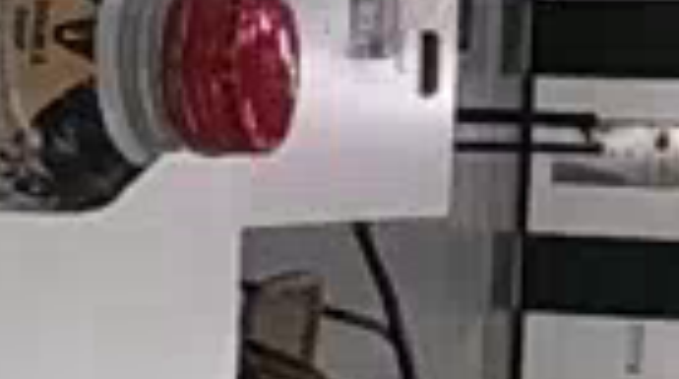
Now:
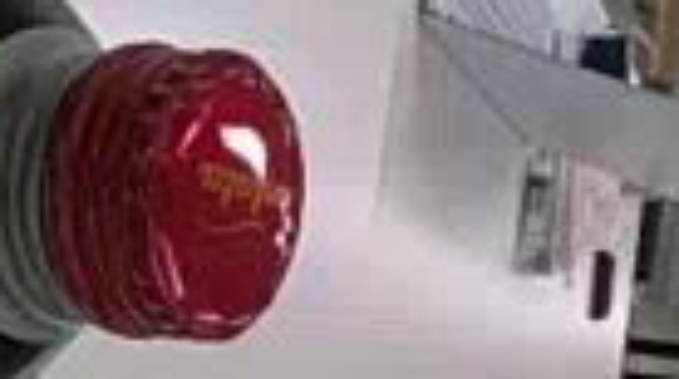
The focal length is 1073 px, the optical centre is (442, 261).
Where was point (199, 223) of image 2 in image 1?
[260, 87]
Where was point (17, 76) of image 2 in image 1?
[129, 2]
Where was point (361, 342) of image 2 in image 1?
hidden
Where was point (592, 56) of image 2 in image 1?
out of view
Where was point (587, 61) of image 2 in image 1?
out of view
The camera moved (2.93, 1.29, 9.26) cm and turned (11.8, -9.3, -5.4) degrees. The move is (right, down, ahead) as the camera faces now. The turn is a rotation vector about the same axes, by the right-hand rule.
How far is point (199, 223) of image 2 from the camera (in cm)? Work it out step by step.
Match in image 1: (260, 87)
Lens distortion: small
With the camera's turn undone = (260, 87) rotated by (-11.8, 9.3, 5.4) degrees = (444, 303)
Disparity in x = 444 - 199 = 245 px
Pixels from centre = 444 - 442 = 2 px
Depth = (focal length · move right - pixels from centre · move ahead) / disparity = (1073 · 2.93 - 2 · 9.26) / 245 = (3143.89 - 18.52) / 245 = 3125.37 / 245 = 12.8 cm
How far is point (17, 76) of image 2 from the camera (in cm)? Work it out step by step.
Match in image 1: (129, 2)
Lens distortion: small
With the camera's turn undone = (129, 2) rotated by (-11.8, 9.3, 5.4) degrees = (331, 214)
Disparity in x = 331 - 17 = 314 px
Pixels from centre = 331 - 442 = -111 px
Depth = (focal length · move right - pixels from centre · move ahead) / disparity = (1073 · 2.93 - (-111) · 9.26) / 314 = (3143.89 - (-1027.86)) / 314 = 4171.75 / 314 = 13.3 cm
